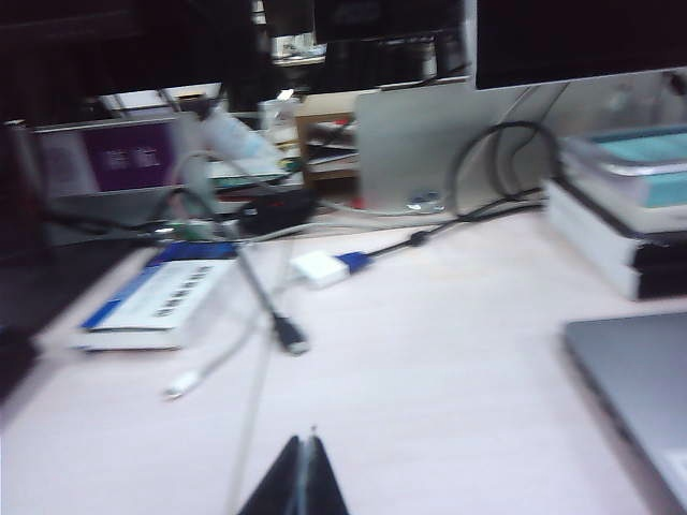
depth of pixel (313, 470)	0.085 m.
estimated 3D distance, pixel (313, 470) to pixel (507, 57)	0.426 m.
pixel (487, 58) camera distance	0.426 m.
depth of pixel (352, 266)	0.519 m.
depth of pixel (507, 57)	0.426 m.
